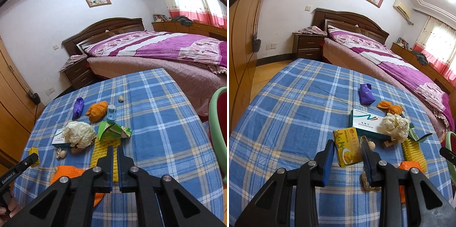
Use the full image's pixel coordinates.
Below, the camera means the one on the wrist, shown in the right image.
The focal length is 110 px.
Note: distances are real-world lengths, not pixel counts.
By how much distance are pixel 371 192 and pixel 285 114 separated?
0.199 metres

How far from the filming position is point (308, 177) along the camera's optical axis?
0.202 ft

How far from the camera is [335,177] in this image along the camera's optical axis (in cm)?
13.4

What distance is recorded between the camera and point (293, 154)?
0.460 ft

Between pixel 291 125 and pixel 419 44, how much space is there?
12.355 ft

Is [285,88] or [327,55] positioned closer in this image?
[285,88]

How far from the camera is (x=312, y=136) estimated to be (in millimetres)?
169

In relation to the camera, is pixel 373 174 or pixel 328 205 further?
pixel 328 205

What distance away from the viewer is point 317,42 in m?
1.316

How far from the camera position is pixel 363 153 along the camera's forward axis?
9.8 centimetres

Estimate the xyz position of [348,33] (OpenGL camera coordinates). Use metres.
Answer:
(0.070, 1.389, -1.472)

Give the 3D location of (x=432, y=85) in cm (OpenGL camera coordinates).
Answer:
(130.0, 40.9, -110.8)

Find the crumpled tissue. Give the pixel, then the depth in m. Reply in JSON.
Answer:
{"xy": [395, 125], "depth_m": 0.176}

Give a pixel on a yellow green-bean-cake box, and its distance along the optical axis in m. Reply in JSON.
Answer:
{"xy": [348, 147], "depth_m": 0.112}

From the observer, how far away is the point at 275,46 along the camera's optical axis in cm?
122.0

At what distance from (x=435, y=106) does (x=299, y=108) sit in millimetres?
870

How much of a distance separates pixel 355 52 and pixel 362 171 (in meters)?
1.199

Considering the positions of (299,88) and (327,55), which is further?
(327,55)

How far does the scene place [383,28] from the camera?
2.026m
